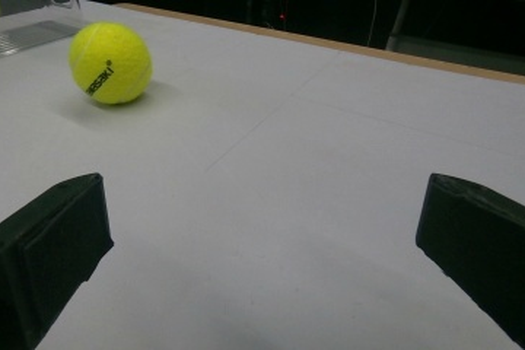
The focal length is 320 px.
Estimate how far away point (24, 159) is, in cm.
21.9
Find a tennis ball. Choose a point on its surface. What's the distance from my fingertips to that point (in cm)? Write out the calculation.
Where the fingertips would meet: pixel (260, 193), depth ≈ 11.2 cm
Tennis ball: pixel (110, 63), depth ≈ 24.1 cm
Forward = object depth − fingertip depth = 24.1 − 11.2 = 12.9 cm
Right of the fingertips ≈ -10.5 cm
Down from the fingertips ≈ -9.1 cm
Straight-line distance = √(forward² + right² + down²) = √(12.9² + (-10.5)² + (-9.1)²) = 19.0 cm
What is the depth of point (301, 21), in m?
1.75
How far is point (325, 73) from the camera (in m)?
0.34
